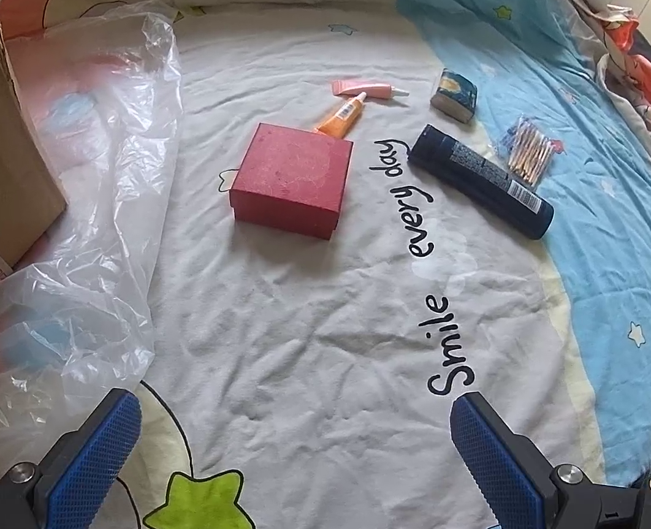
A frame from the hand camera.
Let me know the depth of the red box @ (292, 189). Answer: 23.0 cm
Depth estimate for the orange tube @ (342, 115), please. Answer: 30.9 cm
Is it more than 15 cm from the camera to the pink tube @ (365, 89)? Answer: yes
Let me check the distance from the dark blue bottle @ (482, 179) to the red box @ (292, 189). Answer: 16.0 cm
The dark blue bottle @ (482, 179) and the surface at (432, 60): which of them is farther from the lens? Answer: the surface at (432, 60)
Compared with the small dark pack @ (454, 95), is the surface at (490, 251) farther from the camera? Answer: no
